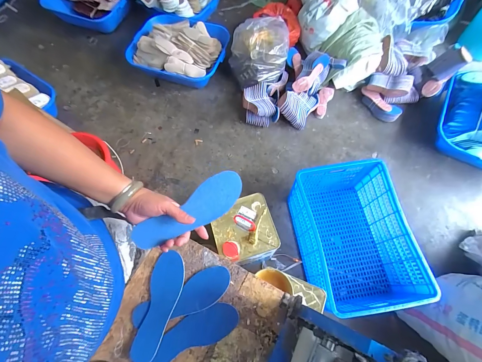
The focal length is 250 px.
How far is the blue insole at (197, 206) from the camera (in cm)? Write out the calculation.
Edge pixels: (137, 247), (241, 179)
Actual span ≈ 23.4 cm
Span in the image = √((241 − 137)² + (247 − 179)²) = 124 px
Distance from the camera = focal length × actual span / span in the image = 250 × 23.4 / 124 = 47.2 cm
